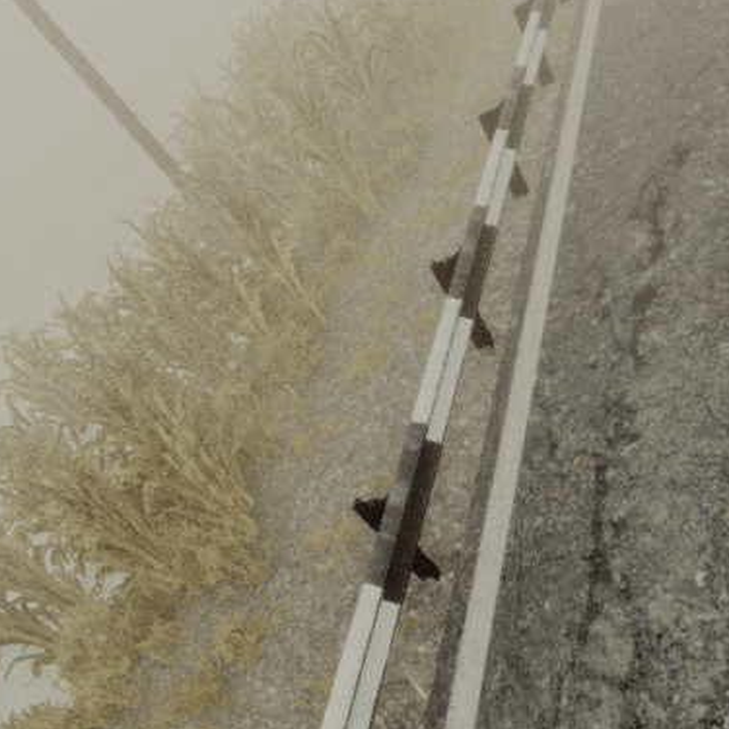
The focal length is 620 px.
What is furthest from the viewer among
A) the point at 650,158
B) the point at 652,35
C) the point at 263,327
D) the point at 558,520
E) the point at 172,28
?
the point at 172,28

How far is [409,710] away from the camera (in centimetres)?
352

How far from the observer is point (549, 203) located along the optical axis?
6046 mm

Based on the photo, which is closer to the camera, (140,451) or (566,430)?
(566,430)

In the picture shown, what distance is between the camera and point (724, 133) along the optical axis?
5383 mm

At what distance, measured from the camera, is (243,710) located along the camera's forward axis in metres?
4.04

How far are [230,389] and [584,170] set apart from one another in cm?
376

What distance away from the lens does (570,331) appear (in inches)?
189

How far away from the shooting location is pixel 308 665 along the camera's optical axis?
4.06m

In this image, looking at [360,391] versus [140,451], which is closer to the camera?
[140,451]

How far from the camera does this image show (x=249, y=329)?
6202 millimetres

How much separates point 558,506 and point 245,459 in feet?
9.76

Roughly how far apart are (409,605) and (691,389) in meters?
2.10

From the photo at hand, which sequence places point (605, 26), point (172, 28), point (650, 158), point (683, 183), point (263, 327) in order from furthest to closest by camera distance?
point (172, 28)
point (605, 26)
point (263, 327)
point (650, 158)
point (683, 183)

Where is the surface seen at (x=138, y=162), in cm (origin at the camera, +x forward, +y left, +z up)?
(2019, 748, 658)

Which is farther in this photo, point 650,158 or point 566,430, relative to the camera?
point 650,158

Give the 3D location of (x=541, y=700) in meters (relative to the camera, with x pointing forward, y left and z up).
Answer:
(3.13, -0.86, -1.69)

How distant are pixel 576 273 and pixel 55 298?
14.2 metres

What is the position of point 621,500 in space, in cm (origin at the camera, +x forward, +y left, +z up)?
(368, -139, -78)

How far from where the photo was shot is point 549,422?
4325 millimetres

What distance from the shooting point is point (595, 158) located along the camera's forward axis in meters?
6.11

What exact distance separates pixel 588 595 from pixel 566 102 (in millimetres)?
5436
